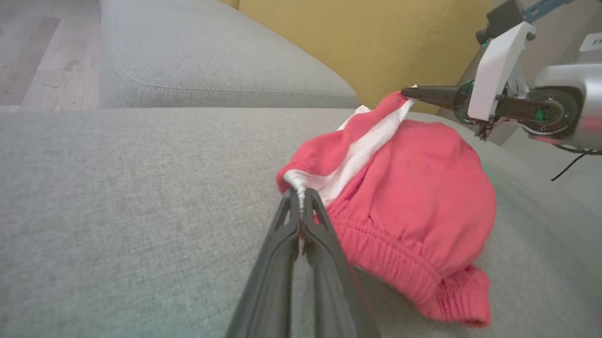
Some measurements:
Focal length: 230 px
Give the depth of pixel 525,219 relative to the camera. 24.1cm
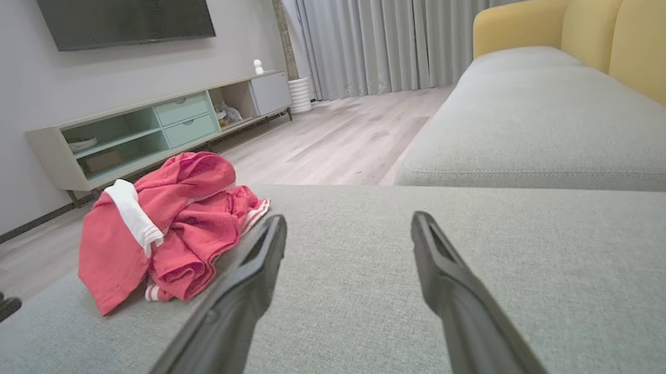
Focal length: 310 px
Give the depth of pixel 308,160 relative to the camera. 190.8cm
